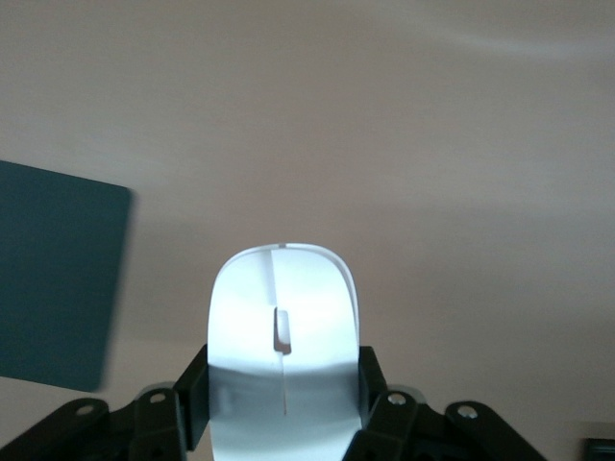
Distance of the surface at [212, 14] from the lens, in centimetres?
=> 33.8
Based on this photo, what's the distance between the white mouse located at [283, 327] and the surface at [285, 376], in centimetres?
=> 1.8
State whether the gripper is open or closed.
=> Closed around an object
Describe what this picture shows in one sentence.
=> A white computer mouse sits between two black gripper fingers above a plain pale surface, with part of a dark teal, flat item at the left.
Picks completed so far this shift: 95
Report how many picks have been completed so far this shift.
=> 95 picks have been completed so far this shift.
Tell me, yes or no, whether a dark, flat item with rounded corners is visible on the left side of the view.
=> Yes, a dark teal flat item with rounded corners is on the left.
